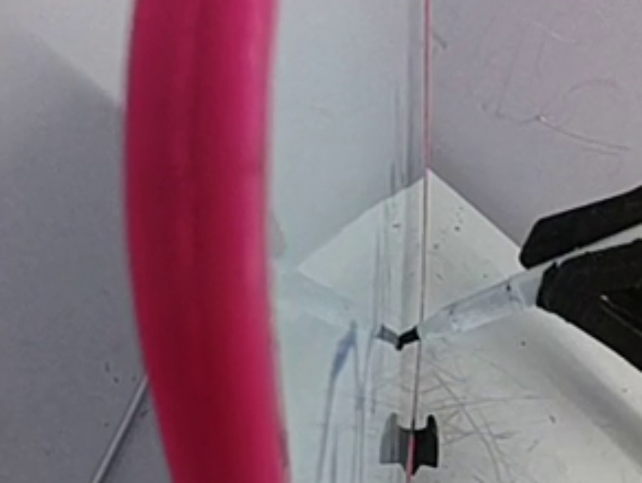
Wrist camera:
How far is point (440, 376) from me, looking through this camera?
Around 51.1cm

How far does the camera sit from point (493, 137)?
Around 77.3cm

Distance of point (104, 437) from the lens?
Around 33.1cm

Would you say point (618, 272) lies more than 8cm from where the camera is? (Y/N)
Y

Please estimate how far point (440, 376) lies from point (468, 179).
Around 33.2cm

